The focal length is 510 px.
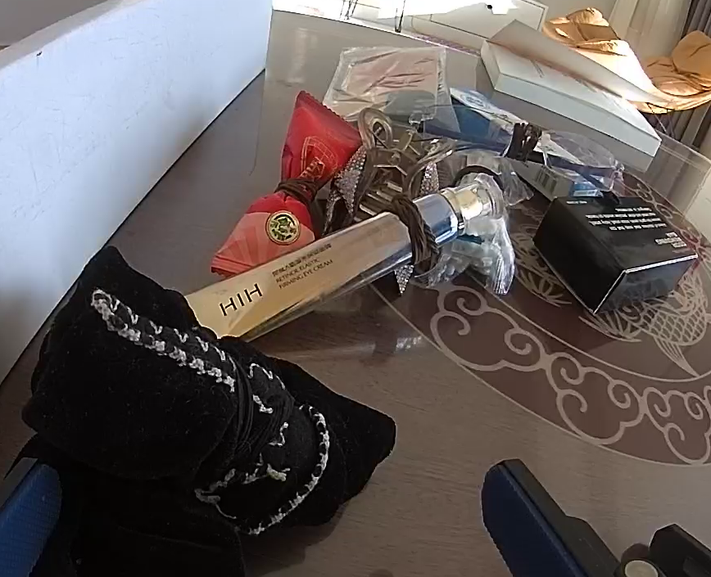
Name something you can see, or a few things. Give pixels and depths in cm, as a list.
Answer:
- black velvet bow (191, 431): 9.3 cm

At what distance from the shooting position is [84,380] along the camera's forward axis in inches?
3.34

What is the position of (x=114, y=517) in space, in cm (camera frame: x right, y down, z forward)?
(-5.3, 5.2, 9.6)

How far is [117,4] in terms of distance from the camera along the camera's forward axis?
0.155 metres

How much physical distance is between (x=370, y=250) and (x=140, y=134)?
0.381 feet

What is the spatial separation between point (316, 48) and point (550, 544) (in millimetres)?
475

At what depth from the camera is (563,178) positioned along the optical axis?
0.288 metres

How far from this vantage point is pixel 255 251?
0.197 metres

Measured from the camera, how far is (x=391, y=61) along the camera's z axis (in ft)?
1.285

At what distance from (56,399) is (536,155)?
0.270 m

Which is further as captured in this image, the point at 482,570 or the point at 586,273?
the point at 586,273

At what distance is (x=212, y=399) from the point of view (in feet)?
0.314

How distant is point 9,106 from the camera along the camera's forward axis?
11.1 centimetres

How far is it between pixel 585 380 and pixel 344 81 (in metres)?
0.272

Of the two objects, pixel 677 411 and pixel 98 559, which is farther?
pixel 677 411

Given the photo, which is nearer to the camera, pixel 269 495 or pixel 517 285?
pixel 269 495

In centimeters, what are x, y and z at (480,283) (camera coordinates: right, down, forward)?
(6.1, -0.3, 24.2)

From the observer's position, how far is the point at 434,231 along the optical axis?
19.3 centimetres
